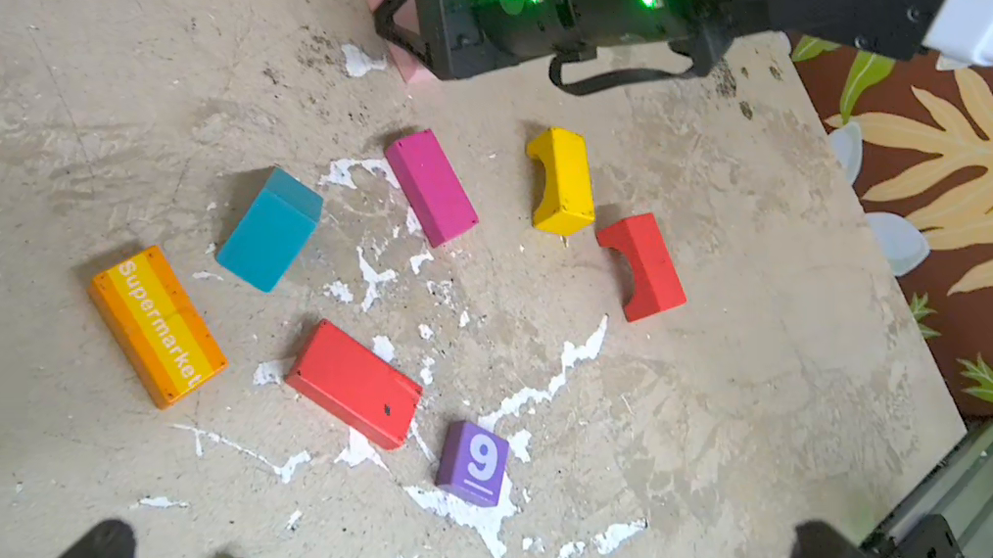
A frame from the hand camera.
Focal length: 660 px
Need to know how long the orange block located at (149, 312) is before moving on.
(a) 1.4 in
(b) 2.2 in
(b)
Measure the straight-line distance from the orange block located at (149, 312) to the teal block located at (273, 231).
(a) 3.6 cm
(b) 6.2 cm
(b)
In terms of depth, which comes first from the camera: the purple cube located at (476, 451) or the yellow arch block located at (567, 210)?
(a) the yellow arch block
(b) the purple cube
(b)
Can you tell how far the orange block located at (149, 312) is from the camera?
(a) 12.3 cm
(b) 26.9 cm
(b)
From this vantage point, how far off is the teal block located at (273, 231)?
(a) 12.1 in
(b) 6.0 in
(a)
